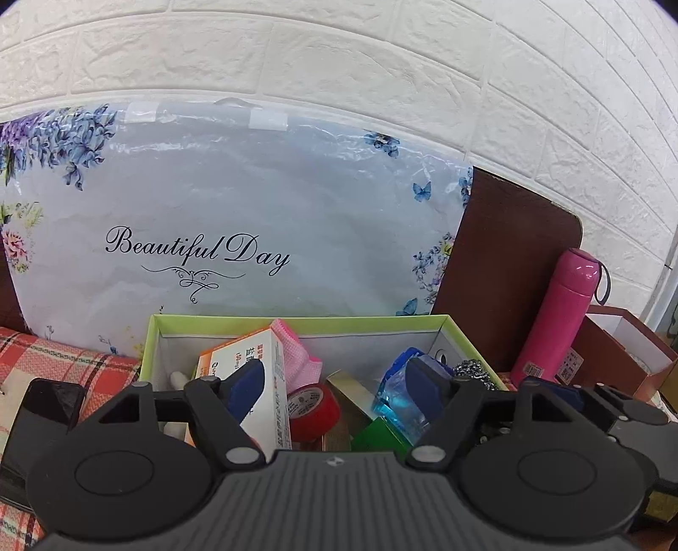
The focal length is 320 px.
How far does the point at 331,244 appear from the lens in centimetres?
26.9

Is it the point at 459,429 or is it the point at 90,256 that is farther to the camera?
the point at 90,256

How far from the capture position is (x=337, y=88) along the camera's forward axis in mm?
227

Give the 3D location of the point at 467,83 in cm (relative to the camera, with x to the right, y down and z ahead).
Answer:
(12.7, -19.3, 23.4)

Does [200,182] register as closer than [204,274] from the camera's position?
Yes

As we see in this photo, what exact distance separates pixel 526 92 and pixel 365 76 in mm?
180

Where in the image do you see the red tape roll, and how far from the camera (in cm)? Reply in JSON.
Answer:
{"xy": [314, 409], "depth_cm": 20.2}

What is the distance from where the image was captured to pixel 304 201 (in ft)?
0.809

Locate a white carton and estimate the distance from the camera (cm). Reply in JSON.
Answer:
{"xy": [273, 401], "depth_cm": 17.0}

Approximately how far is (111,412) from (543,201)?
392mm

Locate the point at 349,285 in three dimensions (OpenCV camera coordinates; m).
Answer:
(0.014, -0.001, 0.291)

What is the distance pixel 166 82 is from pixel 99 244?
0.156 metres

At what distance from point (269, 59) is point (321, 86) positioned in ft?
0.166

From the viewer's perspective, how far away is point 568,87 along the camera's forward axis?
0.238 meters

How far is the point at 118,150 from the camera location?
0.637 ft

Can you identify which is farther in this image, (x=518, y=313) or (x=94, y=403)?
(x=518, y=313)

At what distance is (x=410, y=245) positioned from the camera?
28.1 centimetres

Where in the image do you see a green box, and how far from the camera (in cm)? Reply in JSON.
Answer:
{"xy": [297, 322], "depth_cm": 25.7}

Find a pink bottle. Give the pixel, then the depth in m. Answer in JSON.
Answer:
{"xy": [559, 314], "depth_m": 0.308}

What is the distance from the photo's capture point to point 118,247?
23.3 cm

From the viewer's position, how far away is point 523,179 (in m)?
0.291
